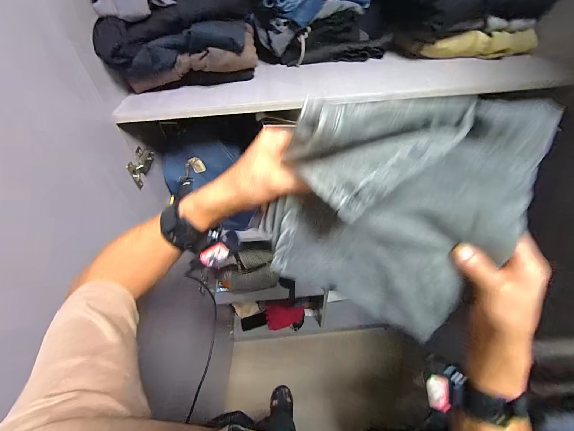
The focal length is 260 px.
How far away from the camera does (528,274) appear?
270mm

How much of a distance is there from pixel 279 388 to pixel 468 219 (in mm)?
1256

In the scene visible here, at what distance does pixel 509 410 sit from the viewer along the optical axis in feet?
0.94

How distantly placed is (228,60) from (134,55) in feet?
0.56

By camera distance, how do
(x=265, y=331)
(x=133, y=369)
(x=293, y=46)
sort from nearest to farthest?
(x=133, y=369), (x=293, y=46), (x=265, y=331)

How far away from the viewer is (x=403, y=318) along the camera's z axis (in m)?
0.33

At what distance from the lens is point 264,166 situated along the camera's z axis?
263 mm

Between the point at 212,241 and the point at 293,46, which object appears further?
the point at 293,46

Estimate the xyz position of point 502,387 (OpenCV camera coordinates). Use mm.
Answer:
(243, 194, 290)

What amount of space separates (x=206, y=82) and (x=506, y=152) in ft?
1.79

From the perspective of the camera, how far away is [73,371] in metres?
0.22

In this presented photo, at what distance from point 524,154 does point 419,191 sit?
94 mm

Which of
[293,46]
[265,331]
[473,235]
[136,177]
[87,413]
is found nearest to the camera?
[87,413]

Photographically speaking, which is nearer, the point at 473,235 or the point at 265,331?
the point at 473,235

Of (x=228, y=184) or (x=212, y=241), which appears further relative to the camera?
(x=212, y=241)

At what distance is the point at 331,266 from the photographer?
0.33 m

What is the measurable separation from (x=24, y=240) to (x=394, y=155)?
2.160ft

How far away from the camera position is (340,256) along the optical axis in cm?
32.4

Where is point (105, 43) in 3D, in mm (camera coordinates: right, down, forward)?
(-323, -306, 457)

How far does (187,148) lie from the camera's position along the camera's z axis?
712 millimetres

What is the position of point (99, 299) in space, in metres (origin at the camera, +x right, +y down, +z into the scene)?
(-0.198, 0.089, 0.271)

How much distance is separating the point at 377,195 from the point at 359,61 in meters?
0.58

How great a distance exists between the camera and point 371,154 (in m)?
0.24
